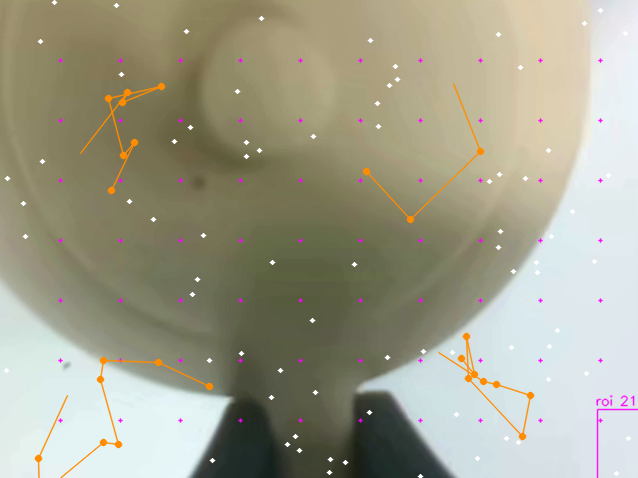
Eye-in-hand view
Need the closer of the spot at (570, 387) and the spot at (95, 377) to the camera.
The spot at (95, 377)
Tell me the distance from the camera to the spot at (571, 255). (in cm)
Around 46.1 cm
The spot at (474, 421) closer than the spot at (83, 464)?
Nope
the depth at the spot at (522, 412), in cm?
Around 47.1 cm
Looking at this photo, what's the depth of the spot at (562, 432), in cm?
Around 46.3 cm
